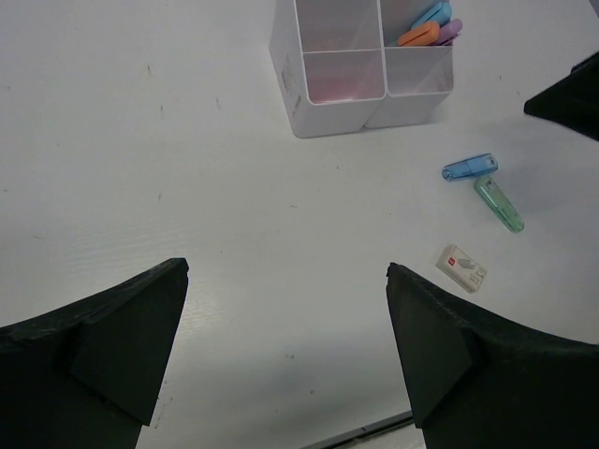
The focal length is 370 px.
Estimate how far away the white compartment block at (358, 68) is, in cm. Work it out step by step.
Real size ≈ 21.2 cm
Endpoints: (275, 68), (452, 68)
Size in pixels = 452 - 275 = 177 px
Depth = focal length * real size / size in pixels = 370 * 21.2 / 177 = 44.3 cm
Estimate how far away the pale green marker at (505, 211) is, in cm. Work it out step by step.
Real size ≈ 8.7 cm
Endpoints: (479, 179), (521, 230)
Size in pixels = sqrt((521 - 479)^2 + (230 - 179)^2) = 66 px
Depth = focal length * real size / size in pixels = 370 * 8.7 / 66 = 48.8 cm
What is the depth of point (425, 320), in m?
0.10
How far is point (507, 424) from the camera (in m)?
0.07
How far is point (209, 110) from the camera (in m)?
0.42
